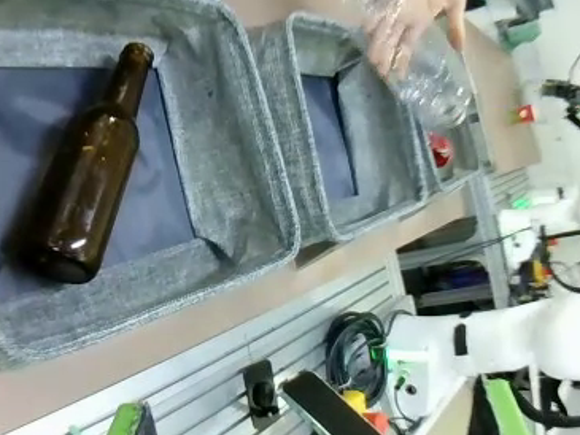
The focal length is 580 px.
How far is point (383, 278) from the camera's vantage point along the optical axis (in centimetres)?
111.6

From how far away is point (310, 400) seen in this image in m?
0.688

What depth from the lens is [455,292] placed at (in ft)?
8.235

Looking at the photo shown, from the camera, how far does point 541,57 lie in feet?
10.354

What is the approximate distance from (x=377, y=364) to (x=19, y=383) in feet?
2.443

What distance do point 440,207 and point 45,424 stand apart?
0.799 meters

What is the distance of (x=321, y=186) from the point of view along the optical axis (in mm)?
515

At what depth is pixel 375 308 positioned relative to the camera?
1.065 metres

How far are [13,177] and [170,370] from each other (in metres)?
0.351

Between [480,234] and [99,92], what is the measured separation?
1729 millimetres

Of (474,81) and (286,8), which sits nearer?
(286,8)

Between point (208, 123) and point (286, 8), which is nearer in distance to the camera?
point (208, 123)

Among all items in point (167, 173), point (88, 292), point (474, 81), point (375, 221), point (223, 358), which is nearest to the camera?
point (88, 292)

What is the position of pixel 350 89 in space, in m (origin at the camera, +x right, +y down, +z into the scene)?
(0.083, -0.171, 0.760)

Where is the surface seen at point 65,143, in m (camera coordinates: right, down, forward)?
(-0.148, -0.051, 0.362)

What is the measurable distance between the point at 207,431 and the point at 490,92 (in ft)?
5.689

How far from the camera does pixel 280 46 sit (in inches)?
19.96

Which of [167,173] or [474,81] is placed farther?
[474,81]

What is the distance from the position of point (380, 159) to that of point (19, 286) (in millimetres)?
537

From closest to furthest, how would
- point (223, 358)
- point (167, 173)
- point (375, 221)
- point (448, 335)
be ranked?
1. point (167, 173)
2. point (375, 221)
3. point (223, 358)
4. point (448, 335)

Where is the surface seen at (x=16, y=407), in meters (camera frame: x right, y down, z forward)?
(-0.174, 0.122, 0.327)

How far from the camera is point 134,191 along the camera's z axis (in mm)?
442

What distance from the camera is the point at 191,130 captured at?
49.9cm
